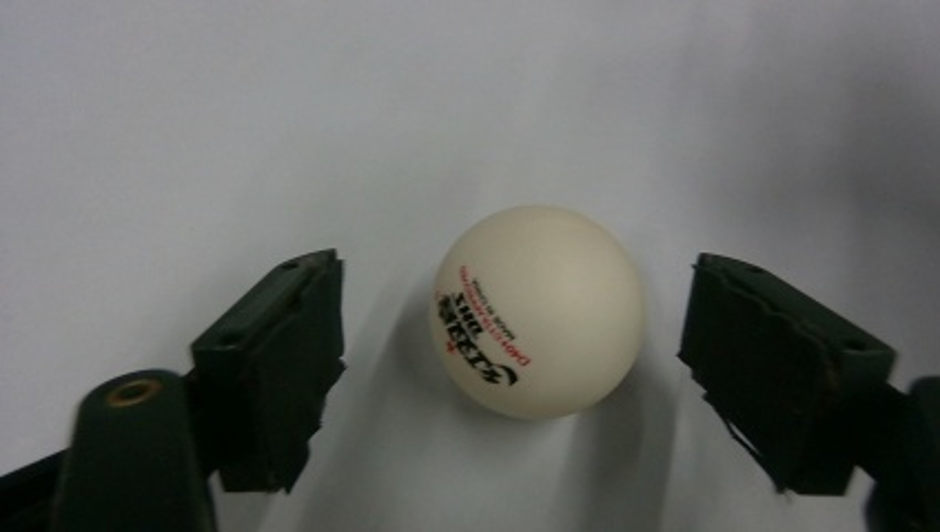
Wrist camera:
how wide the ball at (537, 304) is? In centimetres, please.
about 3.6 cm

please estimate depth for the ball at (537, 304)
In centimetres, please.
about 7.2 cm

